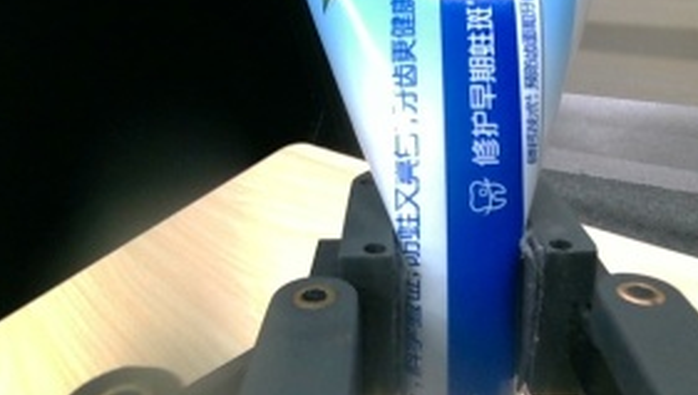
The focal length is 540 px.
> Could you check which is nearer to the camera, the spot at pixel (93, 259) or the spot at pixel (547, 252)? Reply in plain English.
The spot at pixel (547, 252) is closer to the camera.
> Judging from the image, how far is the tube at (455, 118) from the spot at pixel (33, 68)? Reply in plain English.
Roughly 125.8 centimeters.
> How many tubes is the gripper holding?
The gripper is holding one tube.
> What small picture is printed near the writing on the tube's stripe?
A small white outline of a tooth is printed there.
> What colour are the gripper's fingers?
The gripper's fingers are dark grey or black.
